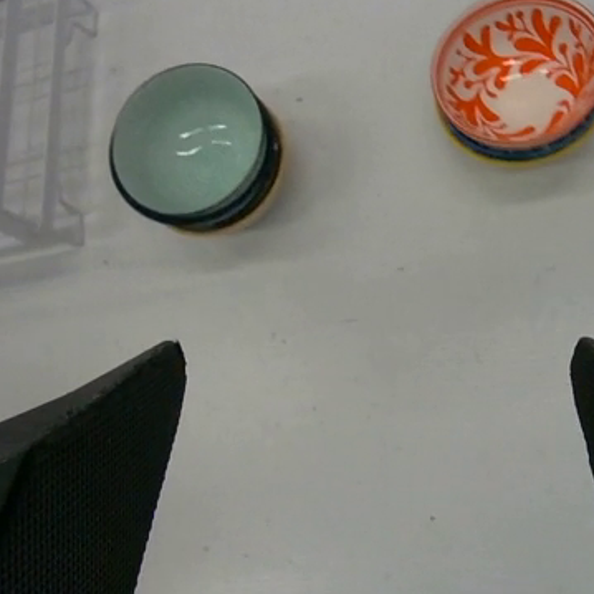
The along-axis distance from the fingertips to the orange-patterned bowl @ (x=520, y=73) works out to 32.3 cm.
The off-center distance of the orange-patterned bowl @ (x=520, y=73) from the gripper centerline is 9.9 cm right.
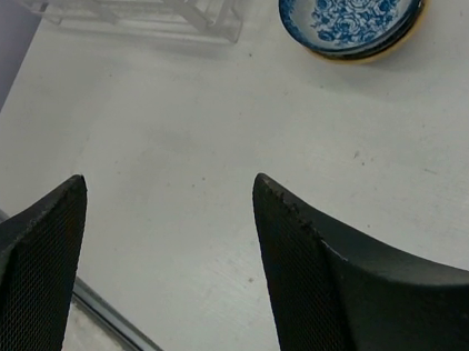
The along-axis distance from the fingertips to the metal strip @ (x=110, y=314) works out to 7.3 cm.
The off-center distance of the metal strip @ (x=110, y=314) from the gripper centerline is 7.5 cm left.
